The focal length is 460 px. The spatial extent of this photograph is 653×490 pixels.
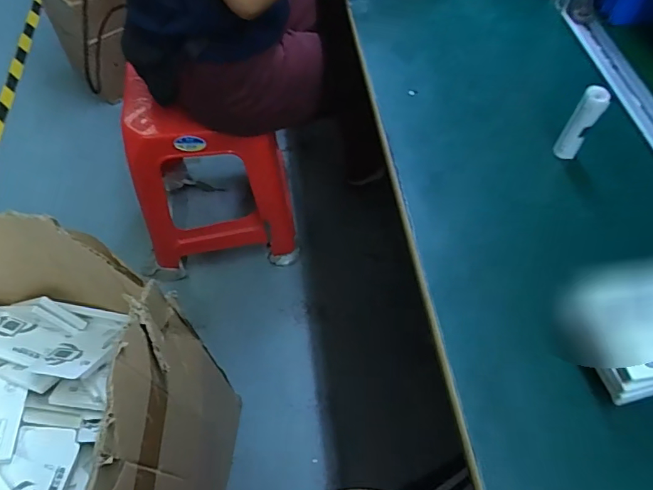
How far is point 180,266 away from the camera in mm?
1197

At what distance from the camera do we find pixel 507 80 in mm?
616

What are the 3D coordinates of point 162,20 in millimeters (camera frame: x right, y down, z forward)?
(-243, -333, 690)

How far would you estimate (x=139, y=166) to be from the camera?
3.061 feet

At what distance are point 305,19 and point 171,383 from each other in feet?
2.297

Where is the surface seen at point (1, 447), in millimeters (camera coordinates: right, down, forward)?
(-448, 279, 635)

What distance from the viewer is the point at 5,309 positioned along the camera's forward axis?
2.496 ft

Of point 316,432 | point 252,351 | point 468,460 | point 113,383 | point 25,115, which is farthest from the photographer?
point 25,115

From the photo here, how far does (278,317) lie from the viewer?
3.818 ft

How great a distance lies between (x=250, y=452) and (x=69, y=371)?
50.7 centimetres

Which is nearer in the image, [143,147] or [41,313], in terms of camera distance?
[41,313]

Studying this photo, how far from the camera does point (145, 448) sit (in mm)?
491

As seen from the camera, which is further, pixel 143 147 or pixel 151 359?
pixel 143 147

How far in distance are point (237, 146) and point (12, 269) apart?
0.442m

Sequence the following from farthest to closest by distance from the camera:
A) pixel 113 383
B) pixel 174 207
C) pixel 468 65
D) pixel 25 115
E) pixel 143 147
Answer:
pixel 25 115 > pixel 174 207 > pixel 143 147 > pixel 468 65 > pixel 113 383

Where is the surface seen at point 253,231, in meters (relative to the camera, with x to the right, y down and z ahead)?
(-0.182, -0.033, 1.156)

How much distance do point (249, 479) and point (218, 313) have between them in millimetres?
400

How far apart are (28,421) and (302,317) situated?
61.5 centimetres

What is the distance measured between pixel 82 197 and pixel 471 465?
1262 millimetres

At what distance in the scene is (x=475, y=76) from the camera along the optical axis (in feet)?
1.992

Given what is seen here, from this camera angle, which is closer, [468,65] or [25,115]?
[468,65]

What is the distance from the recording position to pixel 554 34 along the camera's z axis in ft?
2.230

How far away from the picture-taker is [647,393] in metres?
0.397
